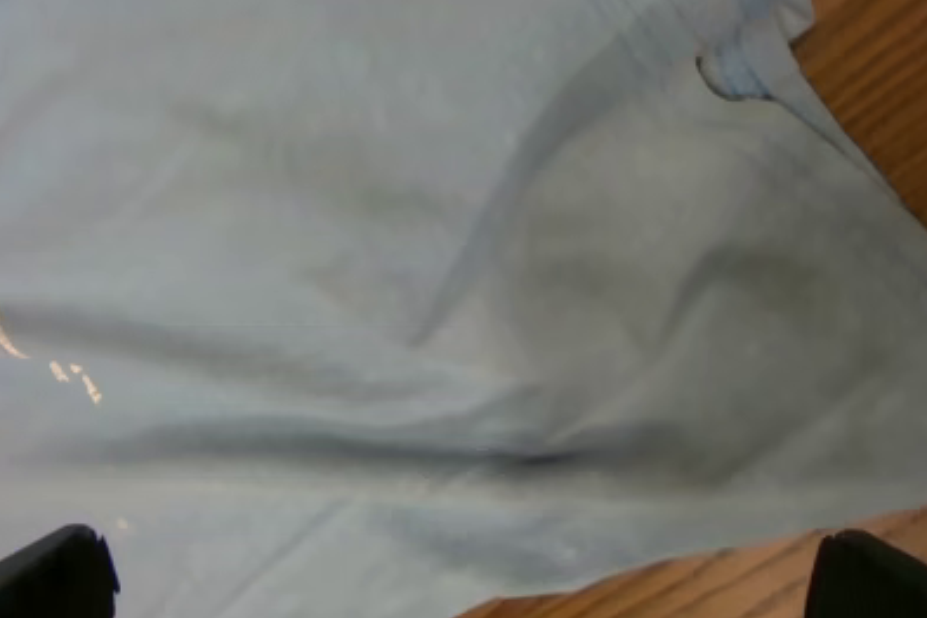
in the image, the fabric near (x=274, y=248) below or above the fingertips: Above.
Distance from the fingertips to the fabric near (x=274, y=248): 17.8 cm.
